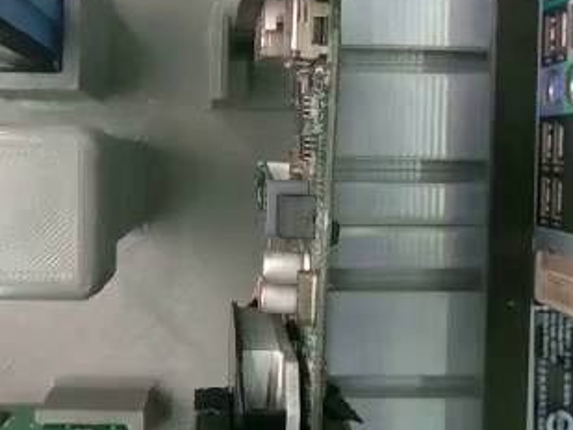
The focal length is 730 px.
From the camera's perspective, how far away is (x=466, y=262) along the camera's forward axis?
0.894 ft

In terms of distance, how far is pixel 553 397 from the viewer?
261mm

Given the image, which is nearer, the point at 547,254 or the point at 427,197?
the point at 547,254

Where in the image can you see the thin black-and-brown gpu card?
[305, 182]

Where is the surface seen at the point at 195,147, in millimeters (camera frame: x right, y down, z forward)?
(-32, -24, 256)

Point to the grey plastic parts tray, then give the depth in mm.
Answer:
(165,349), 260 mm

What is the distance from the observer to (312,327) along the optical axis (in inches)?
5.41

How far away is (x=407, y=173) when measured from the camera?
26.9 centimetres

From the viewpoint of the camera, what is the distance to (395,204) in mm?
270

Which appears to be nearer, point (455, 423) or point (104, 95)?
point (104, 95)

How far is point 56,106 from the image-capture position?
0.25 metres

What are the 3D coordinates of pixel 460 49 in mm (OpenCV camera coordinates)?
(62, -60, 265)

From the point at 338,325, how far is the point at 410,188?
0.186ft

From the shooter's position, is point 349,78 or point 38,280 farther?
point 349,78

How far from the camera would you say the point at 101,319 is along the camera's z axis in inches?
10.14

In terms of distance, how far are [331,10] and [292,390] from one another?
0.07 meters

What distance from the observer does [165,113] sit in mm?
254

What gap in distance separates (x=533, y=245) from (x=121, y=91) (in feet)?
0.50

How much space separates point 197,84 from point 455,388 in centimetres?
14.5
